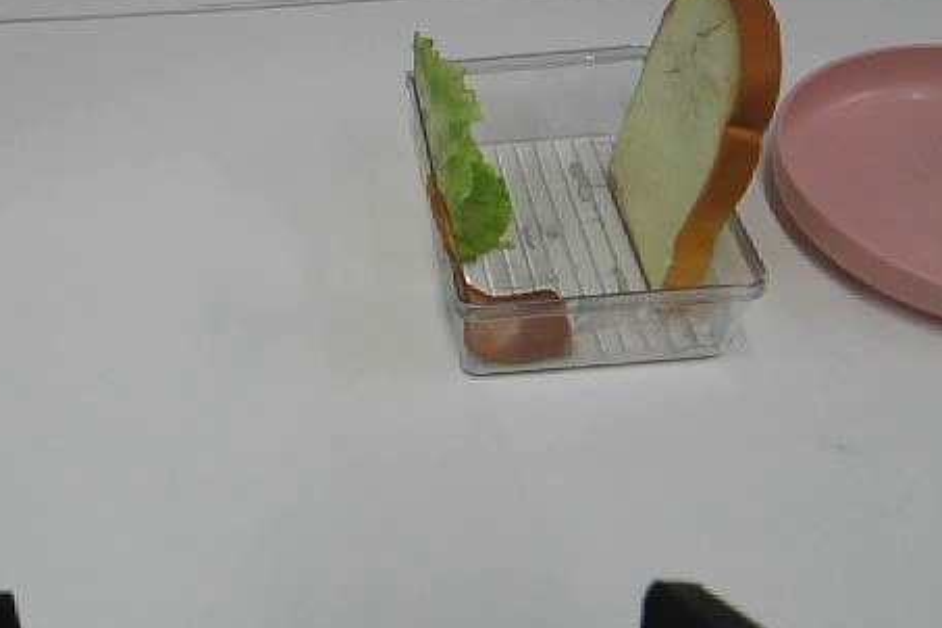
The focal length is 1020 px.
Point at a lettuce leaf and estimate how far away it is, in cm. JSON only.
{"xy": [477, 194], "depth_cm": 48.6}
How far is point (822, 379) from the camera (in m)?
0.465
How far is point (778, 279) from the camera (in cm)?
50.8
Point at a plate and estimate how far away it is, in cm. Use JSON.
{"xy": [882, 163], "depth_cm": 55.4}
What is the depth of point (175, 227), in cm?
54.8
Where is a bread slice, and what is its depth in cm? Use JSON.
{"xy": [708, 92], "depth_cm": 43.7}
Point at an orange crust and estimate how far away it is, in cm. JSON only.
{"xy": [757, 23], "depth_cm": 41.2}
